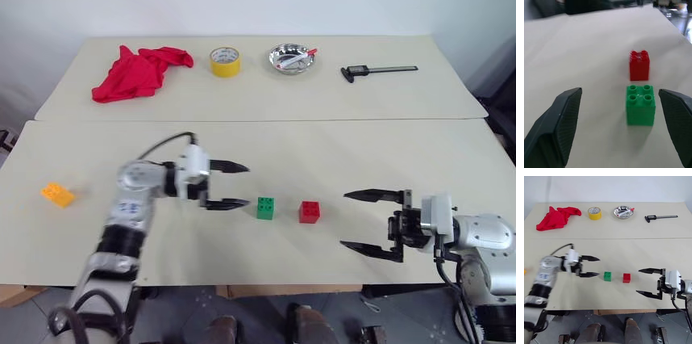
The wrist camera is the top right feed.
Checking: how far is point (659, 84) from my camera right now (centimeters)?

22.7 centimeters

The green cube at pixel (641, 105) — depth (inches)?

5.9 inches

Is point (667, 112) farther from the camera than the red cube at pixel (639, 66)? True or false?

false

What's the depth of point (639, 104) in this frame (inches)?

6.0 inches

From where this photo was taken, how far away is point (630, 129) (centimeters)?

16.8 centimeters

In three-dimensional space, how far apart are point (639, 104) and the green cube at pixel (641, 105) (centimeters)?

0.2 centimeters

